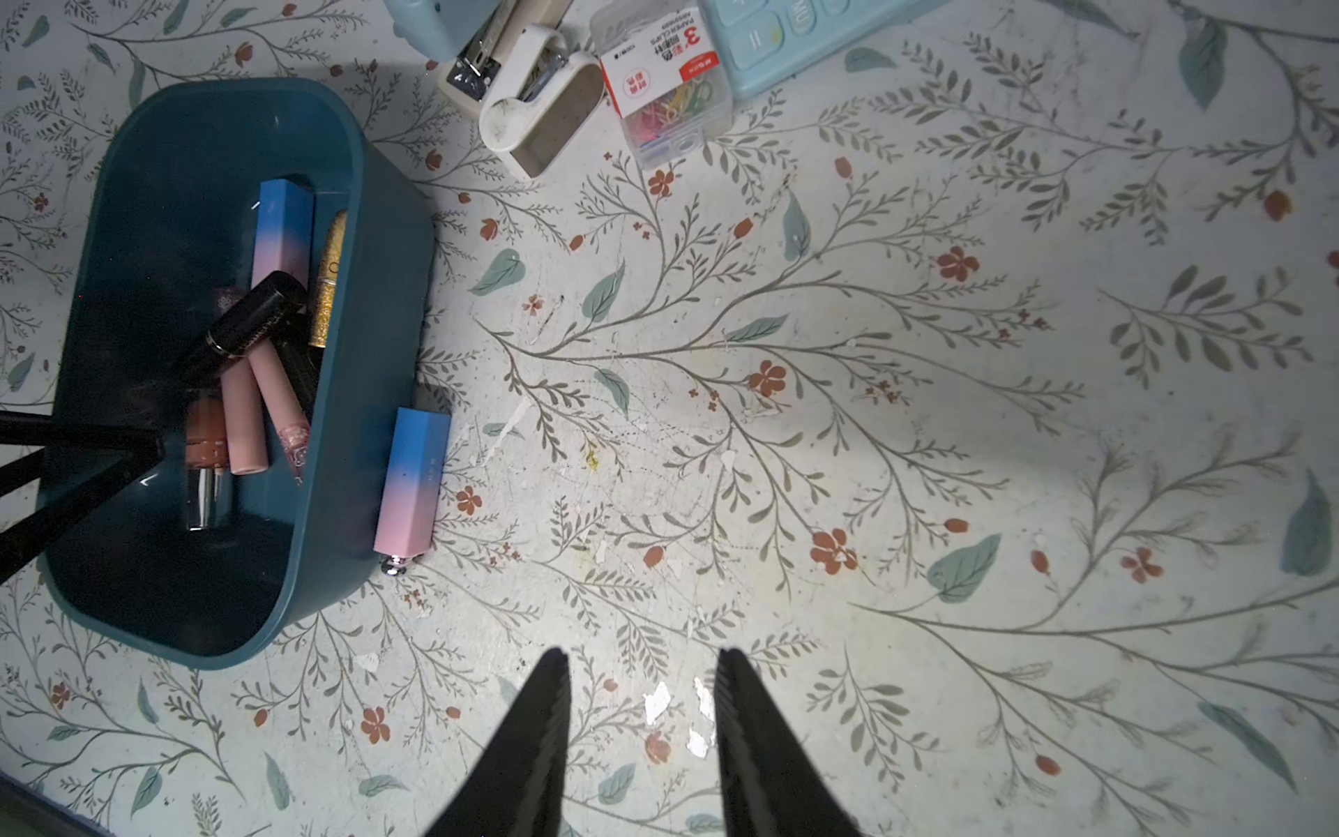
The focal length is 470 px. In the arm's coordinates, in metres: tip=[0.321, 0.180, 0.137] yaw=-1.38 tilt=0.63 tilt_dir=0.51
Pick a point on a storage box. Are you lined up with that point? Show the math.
Storage box: at (383, 305)
Spot straight below the gripper: (712, 565)
Offset right in the picture ≈ -0.147 m
Offset up in the picture ≈ 0.110 m
Picture right, in the arm's axes = (cos(yaw), sin(yaw)) = (cos(-1.38), sin(-1.38)) = (0.190, -0.982)
Picture up, in the arm's axes = (-sin(yaw), cos(yaw)) = (0.982, 0.190)
Move = offset right * picture right + offset up * picture up = -0.147 * (0.190, -0.982) + 0.110 * (0.982, 0.190) = (0.080, 0.165) m
Target = tip + move = (0.321, 0.180) + (0.080, 0.165) = (0.401, 0.345) m
Distance to move = sqrt(0.080^2 + 0.165^2) = 0.183 m
Lined up (within 0.02 m)? 0.183 >= 0.02, so no
